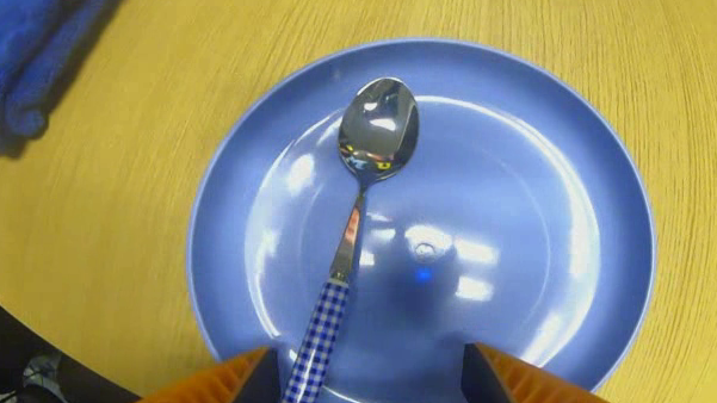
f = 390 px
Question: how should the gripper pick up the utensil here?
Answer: close the fingers gently around the sides of its handle and lift it straight up.

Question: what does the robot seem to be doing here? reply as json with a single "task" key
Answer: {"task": "moving a spoon onto or off a blue plate"}

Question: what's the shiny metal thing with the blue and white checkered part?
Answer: a spoon

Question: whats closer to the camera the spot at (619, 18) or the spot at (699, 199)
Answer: The spot at (699, 199)

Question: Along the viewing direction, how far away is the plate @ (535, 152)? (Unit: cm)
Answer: 17.2 centimeters

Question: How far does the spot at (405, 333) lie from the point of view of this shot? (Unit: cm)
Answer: 16.3 centimeters

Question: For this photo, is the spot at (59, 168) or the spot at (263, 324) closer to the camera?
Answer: The spot at (263, 324)

